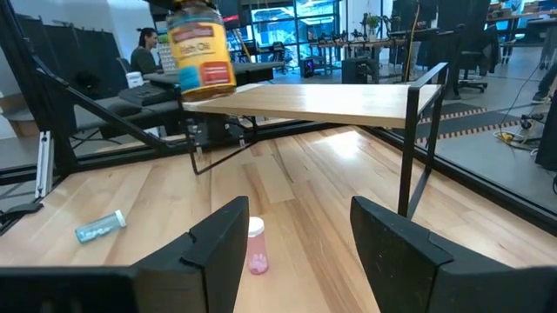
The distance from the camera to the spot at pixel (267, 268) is 32 cm.
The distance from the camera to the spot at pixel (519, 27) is 455 cm.
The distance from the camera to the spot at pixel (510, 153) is 224 cm.
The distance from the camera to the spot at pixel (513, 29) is 458 cm.
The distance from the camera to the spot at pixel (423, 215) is 38 cm.
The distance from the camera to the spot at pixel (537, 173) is 194 cm.
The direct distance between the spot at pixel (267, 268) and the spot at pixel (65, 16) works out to 463 cm.
